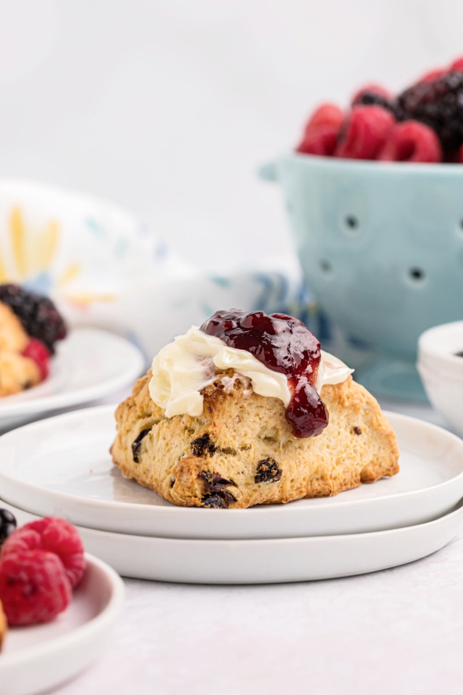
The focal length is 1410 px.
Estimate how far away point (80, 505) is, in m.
0.42
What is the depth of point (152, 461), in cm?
45.0
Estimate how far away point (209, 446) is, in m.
0.44
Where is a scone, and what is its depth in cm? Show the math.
Location: (250, 423)
Endpoints: (117, 418), (392, 431)
Span in pixels = √((392 - 117)² + (431 - 418)²) = 275 px
Actual span ≈ 8.6 cm
Depth = focal length · actual span / span in pixels = 1410 · 8.6 / 275 = 44.1 cm
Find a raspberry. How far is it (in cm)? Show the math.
Location: (411, 143)
Endpoints: (382, 147), (439, 143)
Span in pixels = √((439 - 382)² + (147 - 143)²) = 57 px
Actual span ≈ 2.4 cm
Depth = focal length · actual span / span in pixels = 1410 · 2.4 / 57 = 59.4 cm
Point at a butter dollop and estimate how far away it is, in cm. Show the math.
Location: (212, 357)
Endpoints: (153, 373), (352, 370)
Span in pixels = √((352 - 153)² + (373 - 370)²) = 199 px
Actual span ≈ 6.3 cm
Depth = focal length · actual span / span in pixels = 1410 · 6.3 / 199 = 44.6 cm
